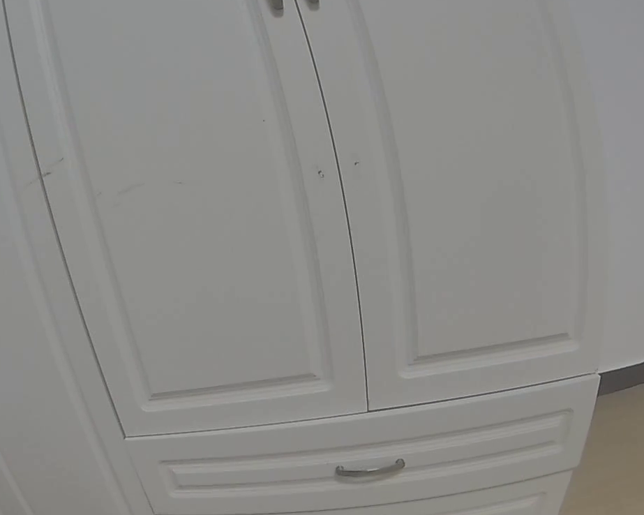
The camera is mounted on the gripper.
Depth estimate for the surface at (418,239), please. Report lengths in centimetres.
48.9 centimeters
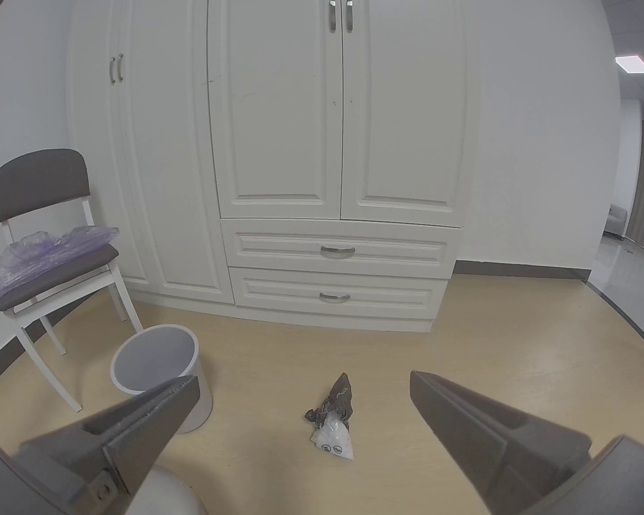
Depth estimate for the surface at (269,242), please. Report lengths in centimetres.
74.8 centimeters
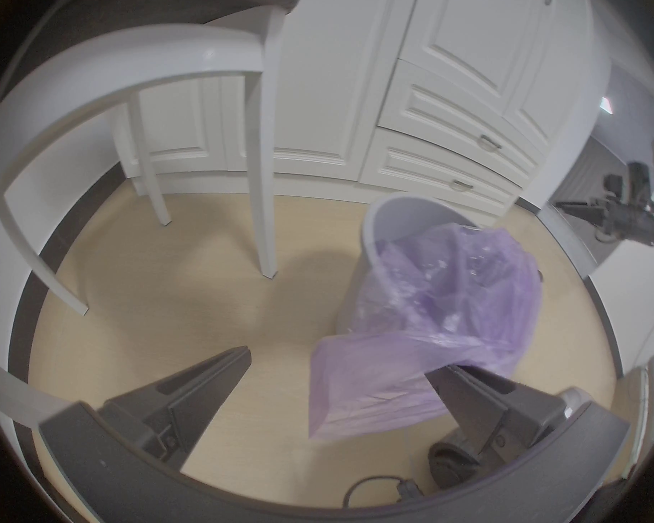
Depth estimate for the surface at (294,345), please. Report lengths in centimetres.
31.0 centimeters
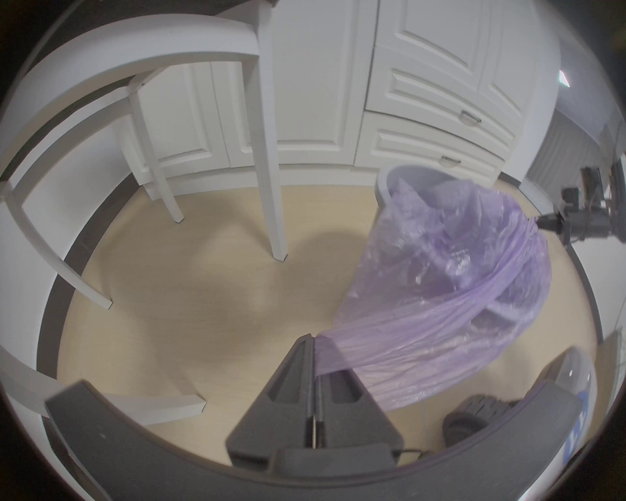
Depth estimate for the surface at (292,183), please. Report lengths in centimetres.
56.6 centimeters
